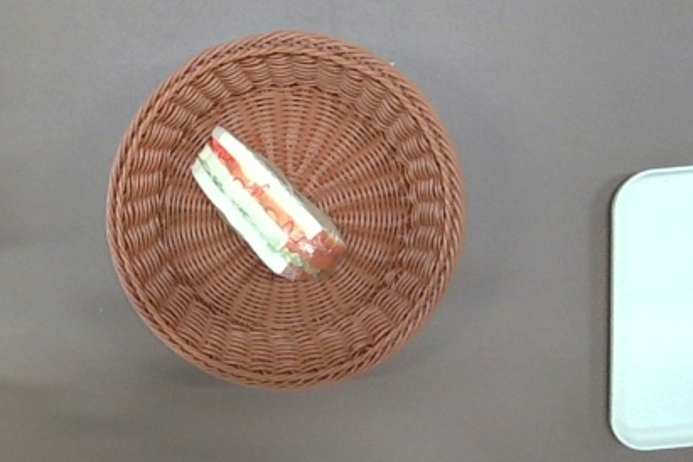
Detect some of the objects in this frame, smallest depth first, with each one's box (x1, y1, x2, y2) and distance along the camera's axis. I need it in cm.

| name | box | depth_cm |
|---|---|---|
| plastic wrapped bread | [192, 126, 346, 280] | 46.9 |
| brown wicker basket | [108, 32, 464, 389] | 56.0 |

